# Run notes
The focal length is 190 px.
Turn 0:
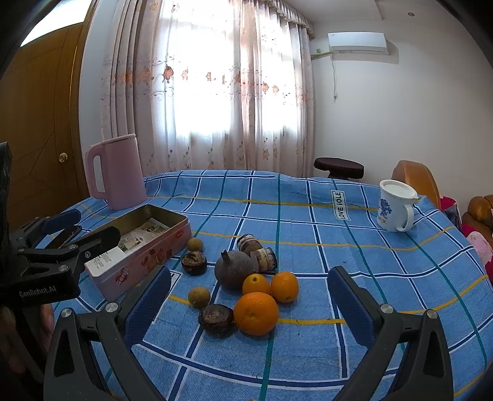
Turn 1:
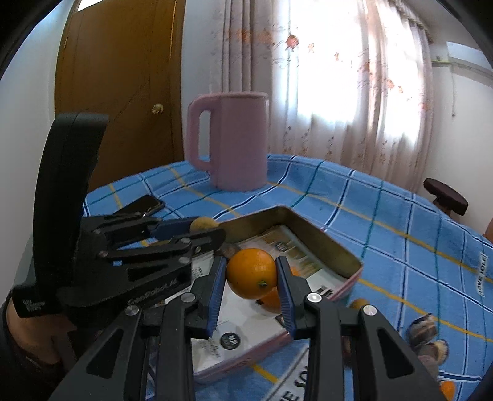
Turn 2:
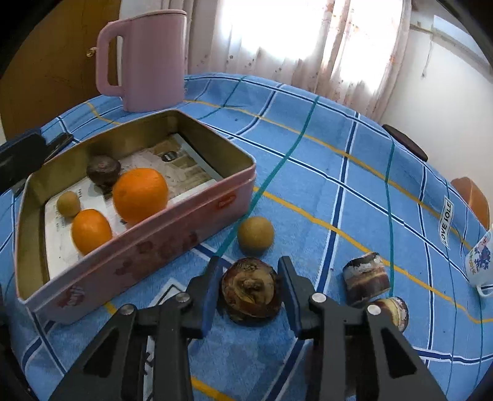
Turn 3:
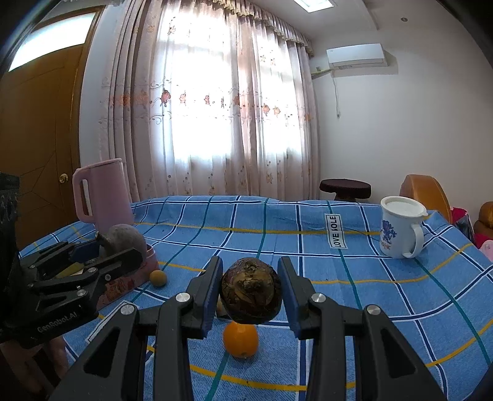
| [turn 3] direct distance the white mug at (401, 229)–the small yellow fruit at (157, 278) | 40 cm. |
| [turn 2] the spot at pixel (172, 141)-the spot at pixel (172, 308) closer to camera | The spot at pixel (172, 308). |
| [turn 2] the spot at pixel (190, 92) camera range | 35 cm. |
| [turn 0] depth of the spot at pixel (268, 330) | 16 cm. |
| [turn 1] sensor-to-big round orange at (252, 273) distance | 10 cm. |
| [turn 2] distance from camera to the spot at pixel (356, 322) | 6 cm. |
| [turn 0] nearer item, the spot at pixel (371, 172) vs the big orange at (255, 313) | The big orange at (255, 313). |
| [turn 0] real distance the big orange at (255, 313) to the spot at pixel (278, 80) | 211 cm. |
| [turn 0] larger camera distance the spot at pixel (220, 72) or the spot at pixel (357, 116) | The spot at pixel (357, 116). |
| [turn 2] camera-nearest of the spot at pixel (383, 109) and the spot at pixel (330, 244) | The spot at pixel (330, 244). |
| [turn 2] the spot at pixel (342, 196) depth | 19 cm. |
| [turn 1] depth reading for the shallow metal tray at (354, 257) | 18 cm. |
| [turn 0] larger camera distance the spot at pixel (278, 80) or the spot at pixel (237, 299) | The spot at pixel (278, 80). |
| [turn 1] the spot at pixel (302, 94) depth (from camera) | 90 cm. |
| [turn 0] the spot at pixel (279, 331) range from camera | 17 cm. |
